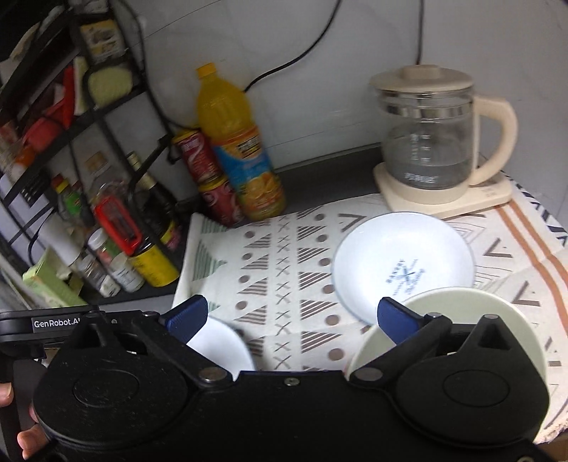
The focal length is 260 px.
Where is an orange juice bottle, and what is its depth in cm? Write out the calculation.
Pixel: (238, 149)
Endpoints: (213, 151), (259, 132)
Size in pixels = sqrt((259 - 213)**2 + (151 - 132)**2) = 50 px
Actual size ~ 7.9 cm
Distance from the camera = focal length * actual size / size in pixels = 260 * 7.9 / 50 = 41.1 cm
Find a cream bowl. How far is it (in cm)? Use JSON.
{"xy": [461, 316], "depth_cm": 17.6}
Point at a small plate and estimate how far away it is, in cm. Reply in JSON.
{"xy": [404, 263], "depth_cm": 32.7}
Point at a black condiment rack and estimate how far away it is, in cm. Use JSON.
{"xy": [88, 178], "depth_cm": 29.9}
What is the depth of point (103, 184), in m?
0.31
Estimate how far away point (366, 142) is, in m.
0.49
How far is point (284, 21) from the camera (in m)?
0.33
